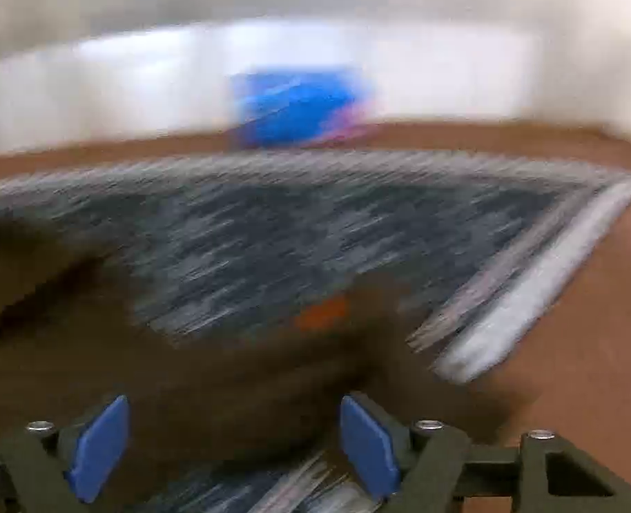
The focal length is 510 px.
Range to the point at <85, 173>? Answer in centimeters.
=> 48.2 cm
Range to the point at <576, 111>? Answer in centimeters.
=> 60.9 cm
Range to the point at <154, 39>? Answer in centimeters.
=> 47.4 cm
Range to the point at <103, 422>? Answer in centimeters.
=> 9.8 cm
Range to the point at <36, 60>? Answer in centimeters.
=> 44.9 cm
